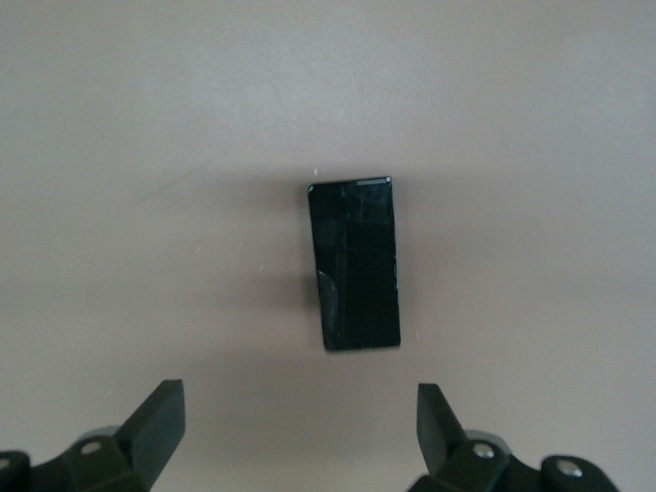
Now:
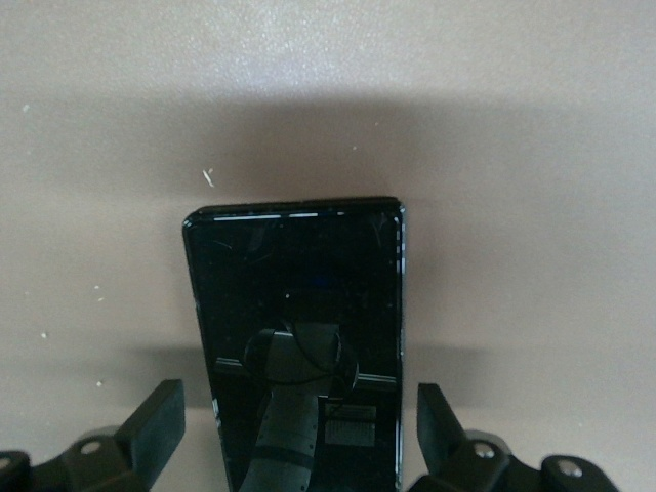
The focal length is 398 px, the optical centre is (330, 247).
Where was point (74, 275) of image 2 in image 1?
[256, 215]
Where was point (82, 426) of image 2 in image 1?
[249, 291]
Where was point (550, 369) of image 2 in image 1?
[459, 250]
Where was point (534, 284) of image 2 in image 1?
[446, 211]
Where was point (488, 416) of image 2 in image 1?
[435, 276]
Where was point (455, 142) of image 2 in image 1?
[408, 154]
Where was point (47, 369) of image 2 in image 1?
[238, 261]
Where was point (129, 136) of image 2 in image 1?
[284, 157]
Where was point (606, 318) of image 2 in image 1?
[478, 225]
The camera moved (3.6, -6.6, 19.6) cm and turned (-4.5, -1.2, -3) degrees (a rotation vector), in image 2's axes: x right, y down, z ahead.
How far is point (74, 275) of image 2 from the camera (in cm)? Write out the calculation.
In image 1: (256, 215)
Lens distortion: small
With the camera's turn undone = (256, 215) rotated by (4.5, 1.2, 3) degrees = (267, 180)
Parallax in x = 267 - 74 = 193 px
Pixels from centre = 267 - 330 = -63 px
Depth = (focal length × move right - pixels from centre × move ahead) / parallax = (398 × 3.6 - (-63) × 19.6) / 193 = (1432.8 - (-1234.8)) / 193 = 2667.6 / 193 = 13.8 cm
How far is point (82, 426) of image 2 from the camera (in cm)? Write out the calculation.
In image 1: (249, 291)
Lens distortion: small
With the camera's turn undone = (249, 291) rotated by (4.5, 1.2, 3) degrees = (257, 255)
Parallax in x = 257 - 82 = 175 px
Pixels from centre = 257 - 330 = -73 px
Depth = (focal length × move right - pixels from centre × move ahead) / parallax = (398 × 3.6 - (-73) × 19.6) / 175 = (1432.8 - (-1430.8)) / 175 = 2863.6 / 175 = 16.4 cm
